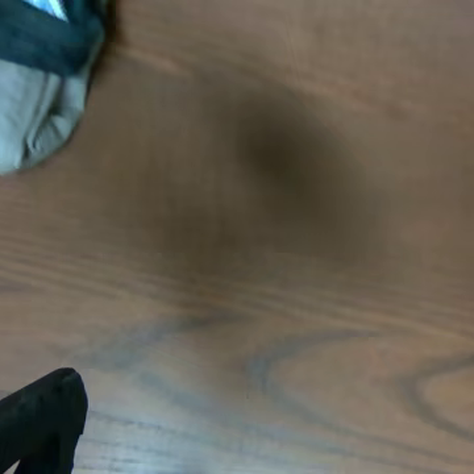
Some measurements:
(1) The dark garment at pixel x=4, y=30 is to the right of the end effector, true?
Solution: no
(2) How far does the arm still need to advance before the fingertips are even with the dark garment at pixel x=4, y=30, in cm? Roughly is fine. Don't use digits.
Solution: twenty-one centimetres
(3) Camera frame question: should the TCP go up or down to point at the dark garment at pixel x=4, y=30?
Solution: up
